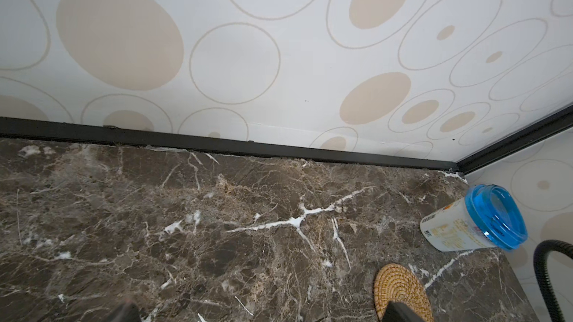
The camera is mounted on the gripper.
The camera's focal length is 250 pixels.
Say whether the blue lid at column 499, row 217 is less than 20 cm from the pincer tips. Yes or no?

no

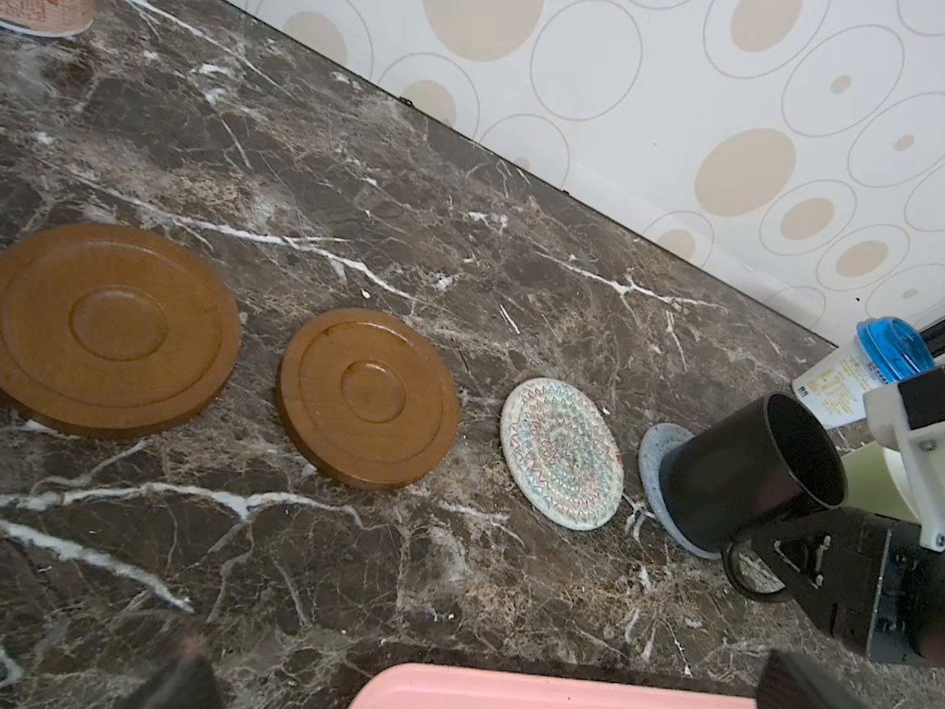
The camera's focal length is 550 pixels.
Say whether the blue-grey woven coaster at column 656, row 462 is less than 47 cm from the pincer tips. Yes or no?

yes

